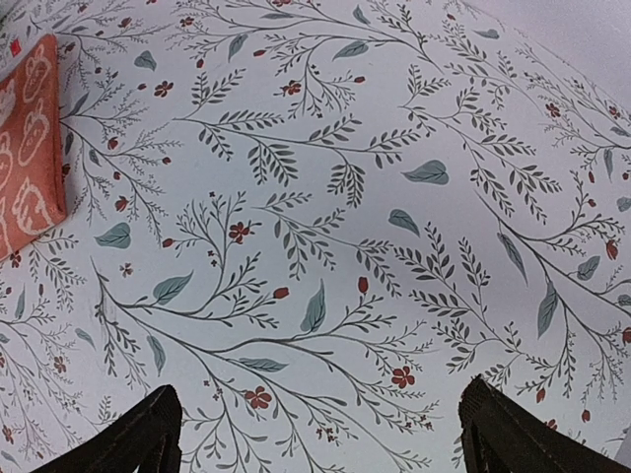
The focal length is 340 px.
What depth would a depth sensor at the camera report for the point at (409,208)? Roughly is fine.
Relative to the camera, the point at (409,208) sits at a depth of 8 inches.
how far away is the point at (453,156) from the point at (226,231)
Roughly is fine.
The point at (226,231) and the point at (453,156) sit about 6 inches from each other.
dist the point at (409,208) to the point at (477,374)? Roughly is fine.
The point at (409,208) and the point at (477,374) sit about 5 inches from each other.
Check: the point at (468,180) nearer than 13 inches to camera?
Yes
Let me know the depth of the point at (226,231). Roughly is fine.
The distance between the lens and the point at (226,231) is 8 inches.
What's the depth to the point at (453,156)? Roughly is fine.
Relative to the camera, the point at (453,156) sits at a depth of 9 inches.
